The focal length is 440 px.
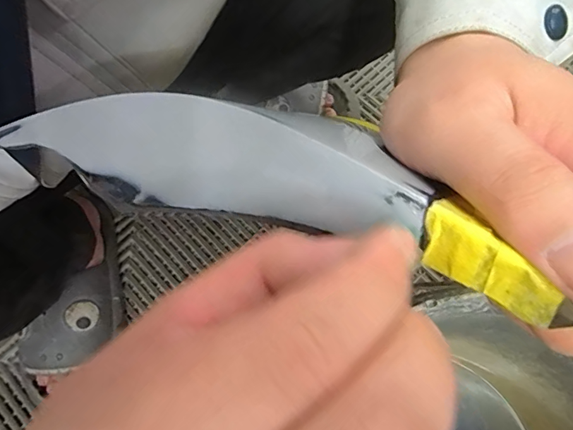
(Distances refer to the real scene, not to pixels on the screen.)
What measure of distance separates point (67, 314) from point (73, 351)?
4.5cm

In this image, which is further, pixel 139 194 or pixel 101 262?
pixel 101 262

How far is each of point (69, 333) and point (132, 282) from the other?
0.115 meters

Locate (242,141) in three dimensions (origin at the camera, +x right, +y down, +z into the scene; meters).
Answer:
(-0.013, -0.023, 0.139)

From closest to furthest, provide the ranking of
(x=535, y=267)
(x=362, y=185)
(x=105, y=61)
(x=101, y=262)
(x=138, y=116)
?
(x=535, y=267) < (x=362, y=185) < (x=138, y=116) < (x=105, y=61) < (x=101, y=262)

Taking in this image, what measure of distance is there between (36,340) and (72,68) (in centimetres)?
44.9

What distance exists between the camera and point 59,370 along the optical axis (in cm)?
52.5

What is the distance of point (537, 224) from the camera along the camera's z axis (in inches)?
3.93

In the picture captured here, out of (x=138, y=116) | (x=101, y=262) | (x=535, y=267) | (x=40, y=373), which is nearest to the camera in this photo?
(x=535, y=267)

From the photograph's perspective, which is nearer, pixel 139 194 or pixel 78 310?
pixel 139 194

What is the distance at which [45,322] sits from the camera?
52.9 cm

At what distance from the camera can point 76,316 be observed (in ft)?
1.747

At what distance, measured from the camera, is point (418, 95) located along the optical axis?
140 millimetres

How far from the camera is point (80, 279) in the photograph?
1.799 feet

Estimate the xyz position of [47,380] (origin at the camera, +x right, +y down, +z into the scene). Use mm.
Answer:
(-293, 204, 546)

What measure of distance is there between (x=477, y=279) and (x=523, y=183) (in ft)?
0.092

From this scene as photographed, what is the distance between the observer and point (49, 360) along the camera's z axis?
52.7cm

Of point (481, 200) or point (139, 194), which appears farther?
point (139, 194)

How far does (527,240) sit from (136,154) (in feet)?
0.404

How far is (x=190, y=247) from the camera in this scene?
0.646 meters

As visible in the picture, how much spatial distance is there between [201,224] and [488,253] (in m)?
0.572

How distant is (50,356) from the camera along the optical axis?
0.526m

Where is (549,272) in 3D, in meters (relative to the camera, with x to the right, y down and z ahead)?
(0.062, 0.013, 0.099)
